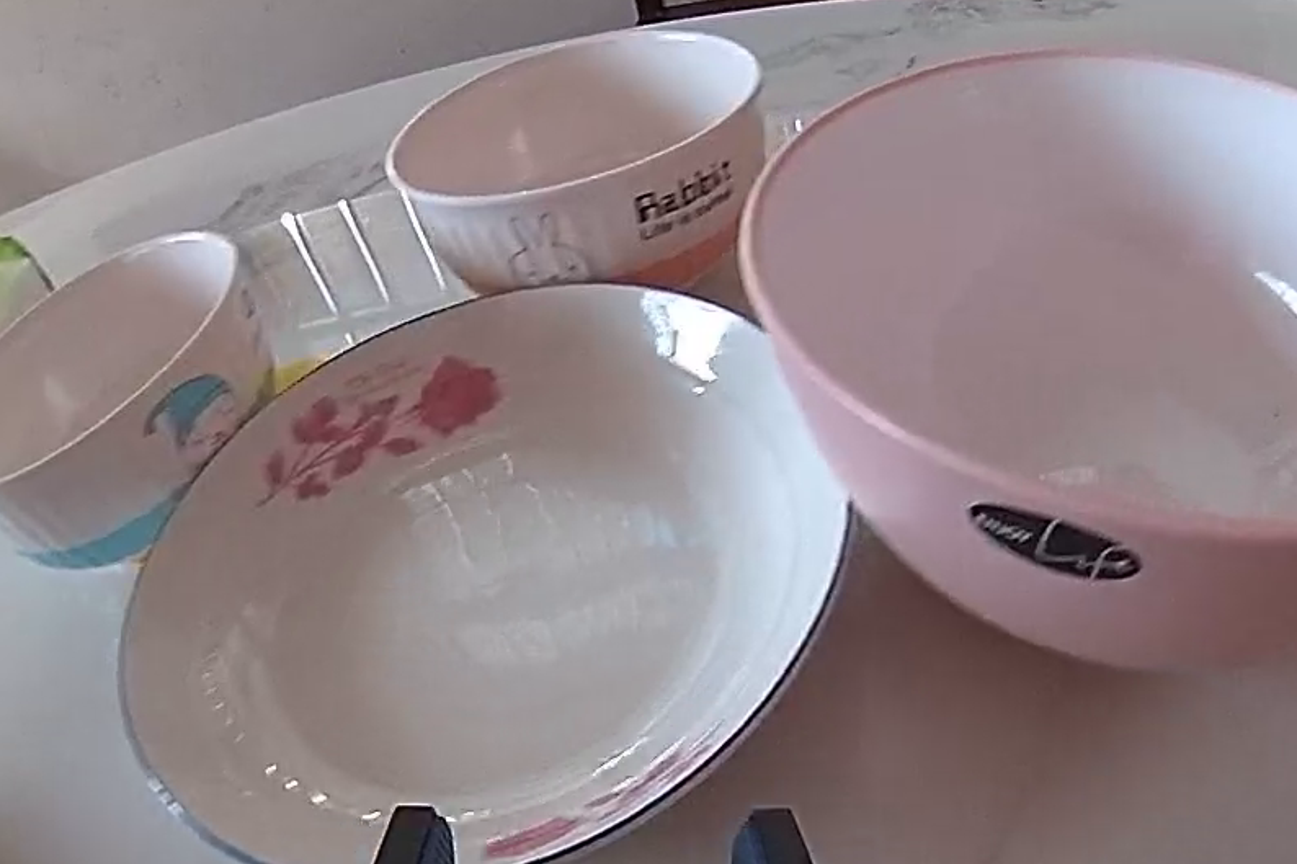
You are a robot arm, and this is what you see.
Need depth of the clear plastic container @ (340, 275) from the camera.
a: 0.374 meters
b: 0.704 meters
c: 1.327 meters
a
